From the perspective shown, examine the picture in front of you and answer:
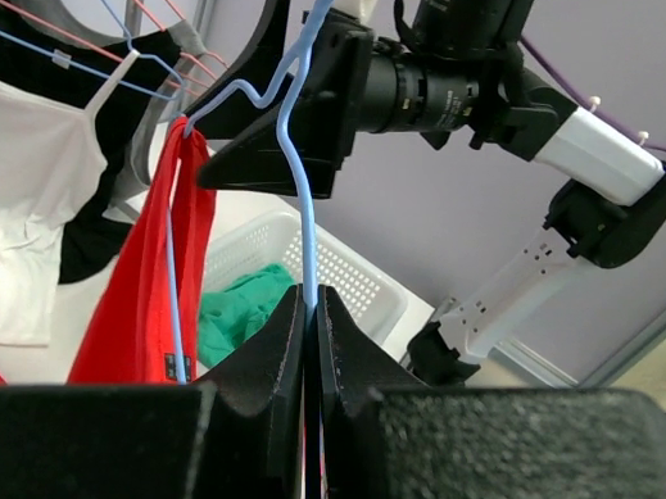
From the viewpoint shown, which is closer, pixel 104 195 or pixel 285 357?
pixel 285 357

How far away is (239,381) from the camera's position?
78mm

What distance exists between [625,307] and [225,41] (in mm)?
915

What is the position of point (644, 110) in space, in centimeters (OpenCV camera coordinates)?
(45.3, -20.1, 73.2)

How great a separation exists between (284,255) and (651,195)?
534mm

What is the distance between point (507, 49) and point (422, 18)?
6.5 centimetres

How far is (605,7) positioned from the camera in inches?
27.81

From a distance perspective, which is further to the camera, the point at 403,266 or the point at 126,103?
the point at 403,266

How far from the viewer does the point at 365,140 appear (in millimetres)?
968

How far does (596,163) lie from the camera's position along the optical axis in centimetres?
44.4

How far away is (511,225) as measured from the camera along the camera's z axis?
2.952 feet

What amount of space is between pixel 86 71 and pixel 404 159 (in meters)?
0.560

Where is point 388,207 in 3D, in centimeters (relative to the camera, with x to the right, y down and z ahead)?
(10.9, -8.5, 100.4)

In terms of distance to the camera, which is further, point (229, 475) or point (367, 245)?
point (367, 245)

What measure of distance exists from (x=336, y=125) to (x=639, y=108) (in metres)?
0.644

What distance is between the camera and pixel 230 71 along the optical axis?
0.340 metres

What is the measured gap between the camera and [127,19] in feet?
2.159

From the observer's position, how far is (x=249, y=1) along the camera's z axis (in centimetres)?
98.0

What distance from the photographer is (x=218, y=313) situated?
593 millimetres

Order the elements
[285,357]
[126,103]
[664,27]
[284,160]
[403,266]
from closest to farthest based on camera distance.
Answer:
[285,357], [284,160], [126,103], [664,27], [403,266]

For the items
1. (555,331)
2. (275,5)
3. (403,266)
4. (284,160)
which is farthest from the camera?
(403,266)

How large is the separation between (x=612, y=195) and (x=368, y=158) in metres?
0.548

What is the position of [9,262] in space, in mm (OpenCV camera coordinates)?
(-418, 17, 632)
